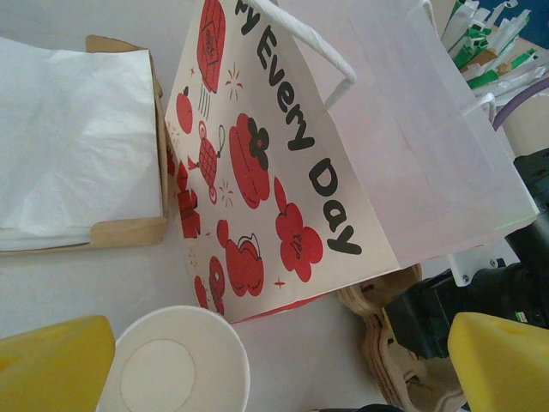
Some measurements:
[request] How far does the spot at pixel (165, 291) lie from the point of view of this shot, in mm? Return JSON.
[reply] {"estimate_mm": 331}
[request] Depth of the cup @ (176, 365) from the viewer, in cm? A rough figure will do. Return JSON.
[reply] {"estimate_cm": 29}
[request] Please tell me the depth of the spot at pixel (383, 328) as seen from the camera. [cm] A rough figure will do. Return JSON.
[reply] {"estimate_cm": 34}
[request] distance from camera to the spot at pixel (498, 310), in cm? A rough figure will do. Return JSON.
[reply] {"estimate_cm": 24}
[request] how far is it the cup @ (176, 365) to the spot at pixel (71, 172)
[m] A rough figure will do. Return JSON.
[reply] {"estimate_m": 0.20}
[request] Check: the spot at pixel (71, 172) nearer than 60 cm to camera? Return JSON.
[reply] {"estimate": true}
